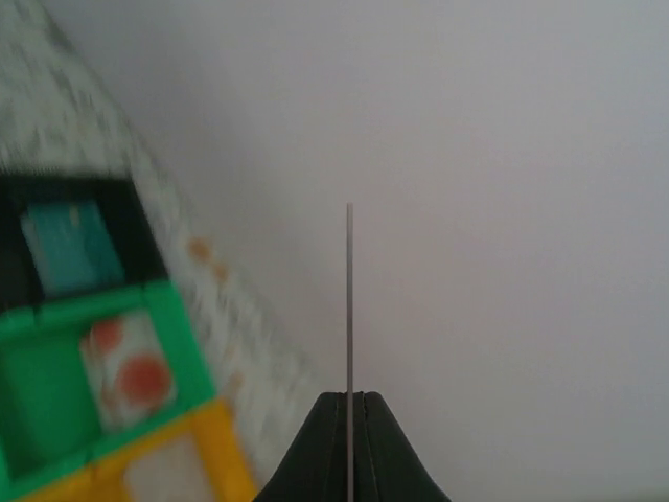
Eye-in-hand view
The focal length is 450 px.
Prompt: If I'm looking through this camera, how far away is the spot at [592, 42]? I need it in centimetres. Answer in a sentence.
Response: The spot at [592, 42] lies at roughly 36.8 centimetres from the camera.

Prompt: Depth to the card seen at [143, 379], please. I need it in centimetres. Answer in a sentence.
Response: The camera sees the card seen at [143, 379] at a depth of 41.6 centimetres.

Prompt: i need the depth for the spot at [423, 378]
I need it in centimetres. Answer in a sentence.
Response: From where the picture was taken, the spot at [423, 378] is about 58.5 centimetres away.

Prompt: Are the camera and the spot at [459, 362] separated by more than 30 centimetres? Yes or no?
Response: Yes.

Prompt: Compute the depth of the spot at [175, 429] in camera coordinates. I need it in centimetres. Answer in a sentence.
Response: In camera coordinates, the spot at [175, 429] has a depth of 37.7 centimetres.

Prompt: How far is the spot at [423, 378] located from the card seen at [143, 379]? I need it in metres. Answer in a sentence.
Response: A straight line from the spot at [423, 378] to the card seen at [143, 379] would be 0.342 metres long.

